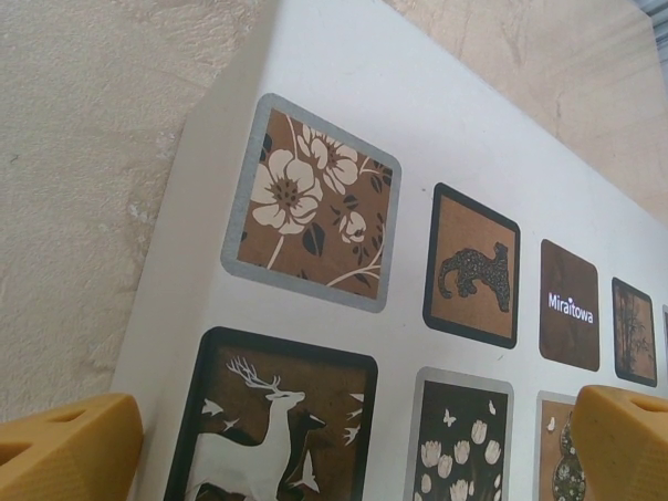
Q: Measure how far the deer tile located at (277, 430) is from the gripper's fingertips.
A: ~2.0 centimetres
